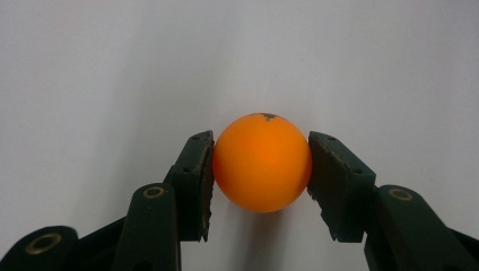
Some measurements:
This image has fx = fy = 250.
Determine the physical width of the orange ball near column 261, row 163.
~3.4 centimetres

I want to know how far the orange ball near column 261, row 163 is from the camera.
~7.7 centimetres

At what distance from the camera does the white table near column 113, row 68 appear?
~16.6 centimetres

